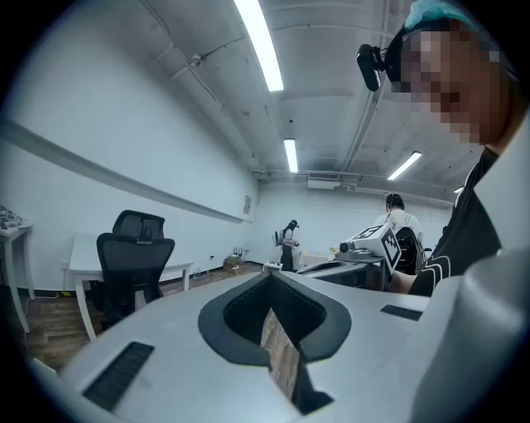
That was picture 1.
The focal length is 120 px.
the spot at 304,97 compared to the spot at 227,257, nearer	The spot at 304,97.
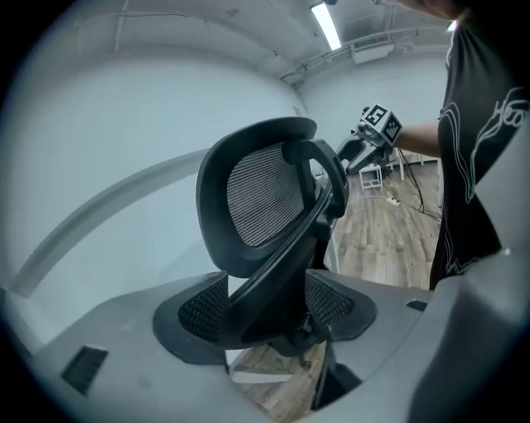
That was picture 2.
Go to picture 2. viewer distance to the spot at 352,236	4 ft.
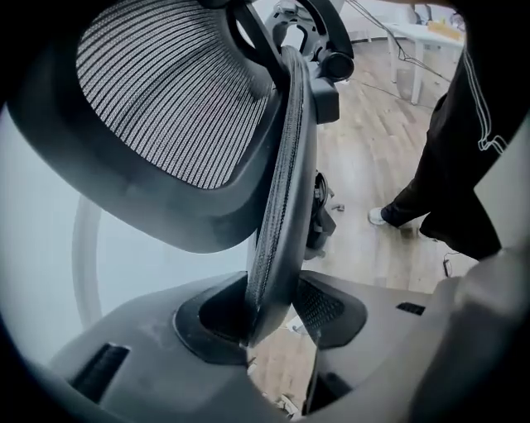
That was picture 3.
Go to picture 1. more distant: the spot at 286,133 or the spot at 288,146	The spot at 286,133.
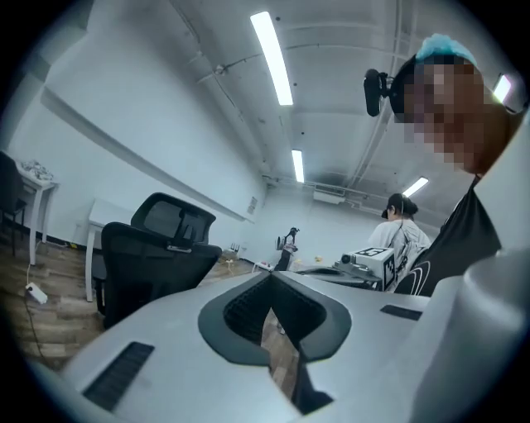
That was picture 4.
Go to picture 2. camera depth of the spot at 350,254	4 ft.
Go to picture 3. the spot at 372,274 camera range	2 ft.
